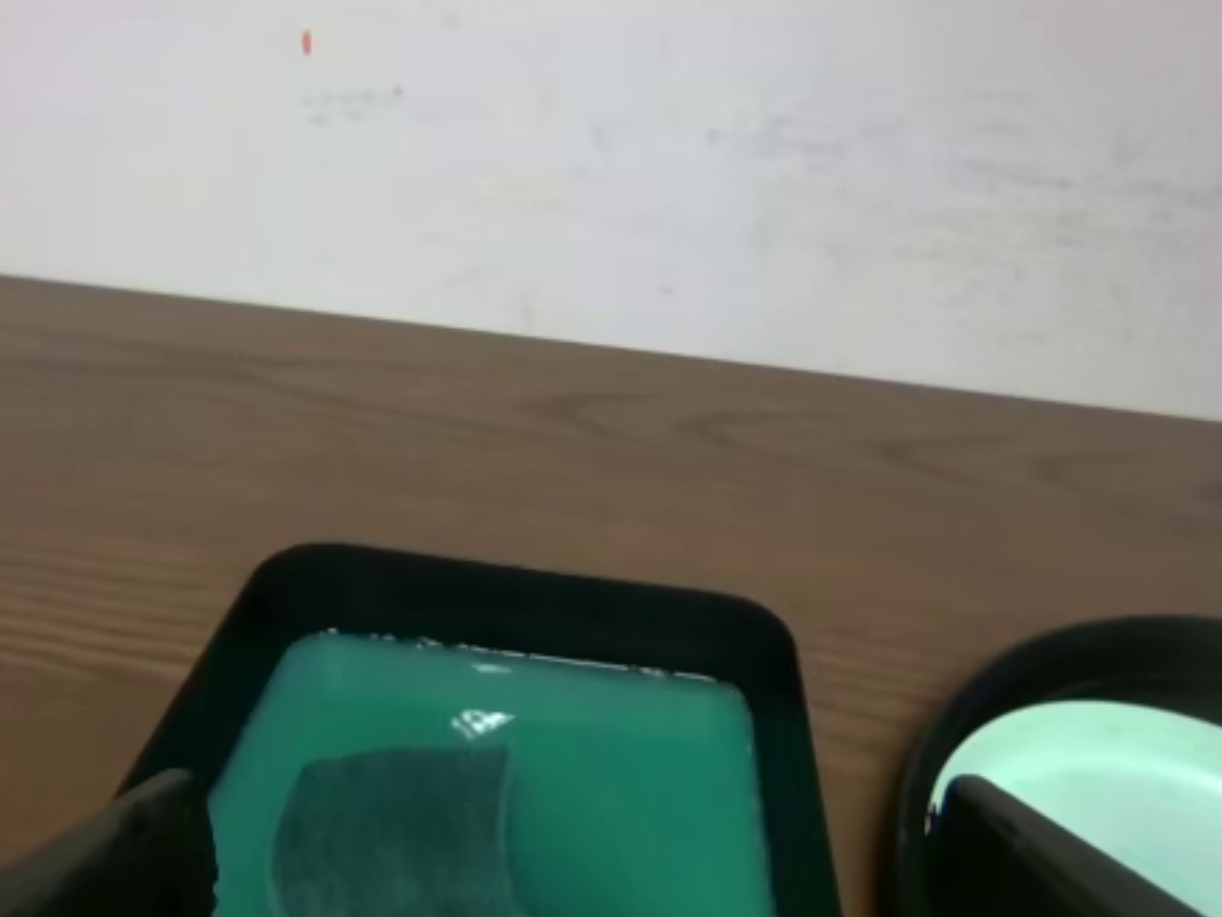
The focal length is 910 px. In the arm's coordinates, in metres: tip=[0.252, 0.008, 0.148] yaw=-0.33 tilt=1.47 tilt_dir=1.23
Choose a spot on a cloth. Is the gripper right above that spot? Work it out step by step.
Cloth: at (402, 870)
Spot straight below the gripper: below the picture
Gap right in the picture ≈ -0.028 m
Gap up in the picture ≈ 0.085 m
Picture right, in the arm's axes = (cos(yaw), sin(yaw)) = (cos(-0.33), sin(-0.33)) = (0.946, -0.324)
Picture up, in the arm's axes = (-sin(yaw), cos(yaw)) = (0.324, 0.946)
Move = gap right · picture right + gap up · picture up = -0.028 · (0.946, -0.324) + 0.085 · (0.324, 0.946) = (0.001, 0.089) m
New position = tip + move = (0.252, 0.008) + (0.001, 0.089) = (0.253, 0.097) m
Length of the move = √(0.001² + 0.089²) = 0.089 m
Lined up (within 0.02 m)? 0.089 ≥ 0.02, so no
